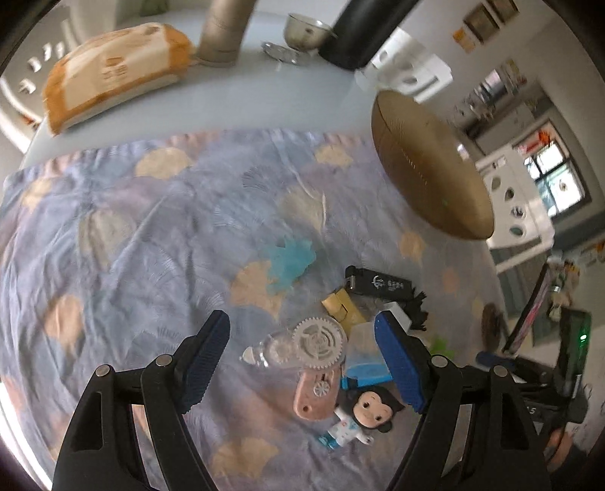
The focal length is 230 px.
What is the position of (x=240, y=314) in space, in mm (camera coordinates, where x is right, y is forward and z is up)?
(-46, 163, -51)

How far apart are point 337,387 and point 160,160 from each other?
0.251 m

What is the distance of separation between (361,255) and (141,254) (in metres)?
0.198

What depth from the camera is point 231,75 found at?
26.6 cm

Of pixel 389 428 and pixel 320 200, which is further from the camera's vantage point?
pixel 320 200

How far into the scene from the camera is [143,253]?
0.477 feet

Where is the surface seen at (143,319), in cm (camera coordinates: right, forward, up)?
(-11.2, 13.0, -5.2)

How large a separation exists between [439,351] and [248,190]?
0.269 meters

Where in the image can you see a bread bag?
(113,71)

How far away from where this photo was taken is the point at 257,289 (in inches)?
6.90

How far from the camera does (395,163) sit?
0.228 meters

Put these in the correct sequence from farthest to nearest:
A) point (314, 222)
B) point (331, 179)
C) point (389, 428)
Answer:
point (331, 179) → point (314, 222) → point (389, 428)

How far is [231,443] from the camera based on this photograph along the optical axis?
0.119 m

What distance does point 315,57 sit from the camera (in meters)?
0.404

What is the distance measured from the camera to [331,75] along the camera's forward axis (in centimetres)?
38.2

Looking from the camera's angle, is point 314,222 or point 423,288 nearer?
point 314,222

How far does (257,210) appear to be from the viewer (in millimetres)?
199

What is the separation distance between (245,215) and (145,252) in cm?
8.9
